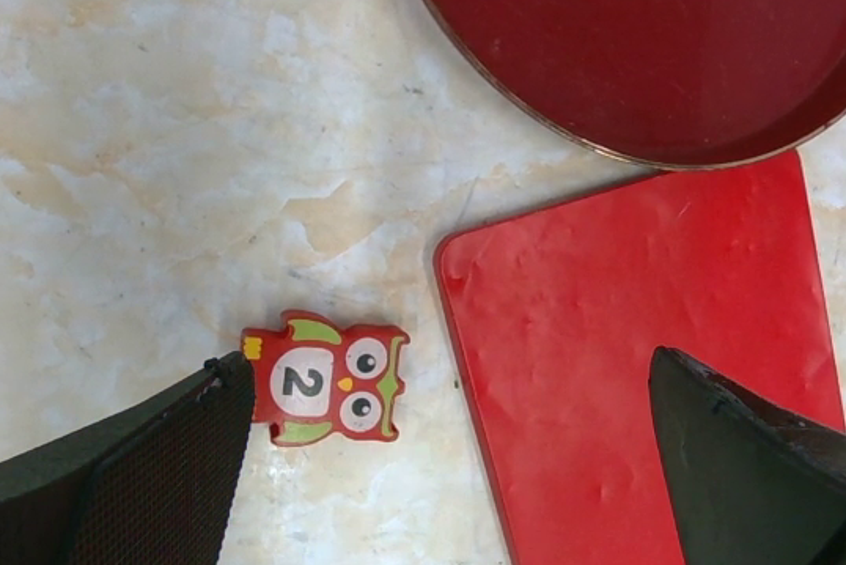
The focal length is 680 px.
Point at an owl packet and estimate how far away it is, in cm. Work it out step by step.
Location: (326, 365)
Opposite edges: (325, 318), (325, 436)
Size in the image = 436 - 318 = 118 px
Real size ≈ 5.0 cm
Distance from the camera = focal length × real size / size in the image = 680 × 5.0 / 118 = 28.8 cm
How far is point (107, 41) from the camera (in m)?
0.265
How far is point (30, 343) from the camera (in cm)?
26.7
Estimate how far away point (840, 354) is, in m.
0.381
